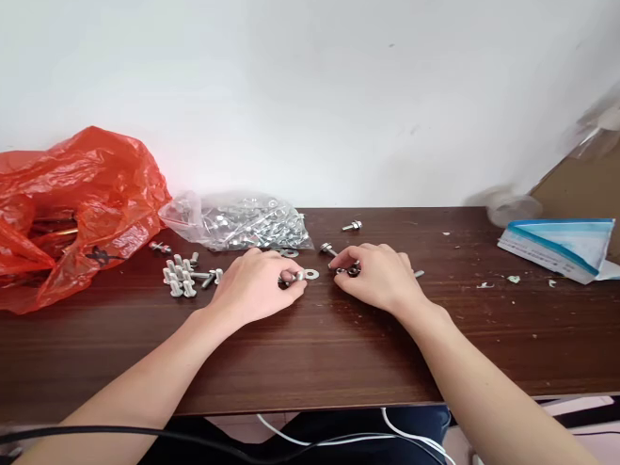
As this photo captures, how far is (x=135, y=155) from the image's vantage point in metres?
0.349

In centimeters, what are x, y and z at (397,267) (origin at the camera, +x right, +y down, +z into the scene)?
(8.8, 4.8, 32.1)

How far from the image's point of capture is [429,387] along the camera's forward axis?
0.848 ft

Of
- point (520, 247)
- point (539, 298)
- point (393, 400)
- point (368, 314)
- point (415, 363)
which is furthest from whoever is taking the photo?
point (520, 247)

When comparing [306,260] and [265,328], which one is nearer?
[265,328]

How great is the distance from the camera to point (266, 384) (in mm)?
233

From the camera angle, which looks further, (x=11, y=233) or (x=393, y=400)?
(x=11, y=233)

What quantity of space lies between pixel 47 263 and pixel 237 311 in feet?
0.841

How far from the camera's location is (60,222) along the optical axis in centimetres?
40.7

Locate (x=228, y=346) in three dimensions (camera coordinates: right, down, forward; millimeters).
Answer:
(-77, 143, 263)

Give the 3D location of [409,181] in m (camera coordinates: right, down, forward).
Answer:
(0.155, -0.103, 0.536)

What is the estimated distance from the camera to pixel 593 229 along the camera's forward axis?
1.403 ft

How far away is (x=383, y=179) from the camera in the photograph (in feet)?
1.714

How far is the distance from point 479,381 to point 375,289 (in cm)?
12.1

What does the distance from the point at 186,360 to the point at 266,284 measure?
4.31 inches

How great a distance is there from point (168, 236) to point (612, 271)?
0.591 metres

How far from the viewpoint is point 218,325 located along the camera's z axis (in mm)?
229

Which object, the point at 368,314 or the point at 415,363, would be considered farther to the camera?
the point at 368,314

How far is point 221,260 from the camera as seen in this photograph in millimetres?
391

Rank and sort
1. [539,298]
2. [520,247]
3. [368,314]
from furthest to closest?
[520,247], [539,298], [368,314]

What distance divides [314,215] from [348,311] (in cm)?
24.3

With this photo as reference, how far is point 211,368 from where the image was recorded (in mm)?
240

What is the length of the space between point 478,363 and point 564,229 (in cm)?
30.6
